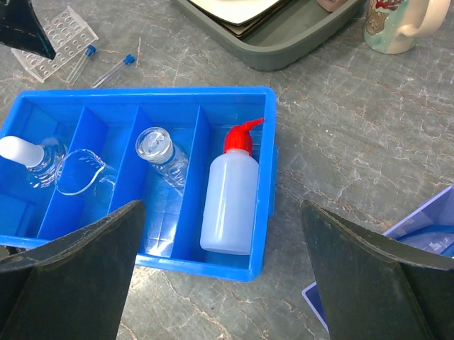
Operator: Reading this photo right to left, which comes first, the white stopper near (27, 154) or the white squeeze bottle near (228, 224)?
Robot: the white squeeze bottle
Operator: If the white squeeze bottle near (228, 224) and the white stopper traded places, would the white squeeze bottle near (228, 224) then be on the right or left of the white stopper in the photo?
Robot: left
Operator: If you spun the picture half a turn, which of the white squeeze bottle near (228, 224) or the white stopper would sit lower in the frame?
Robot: the white stopper
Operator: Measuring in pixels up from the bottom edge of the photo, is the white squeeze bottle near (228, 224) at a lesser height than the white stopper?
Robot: yes
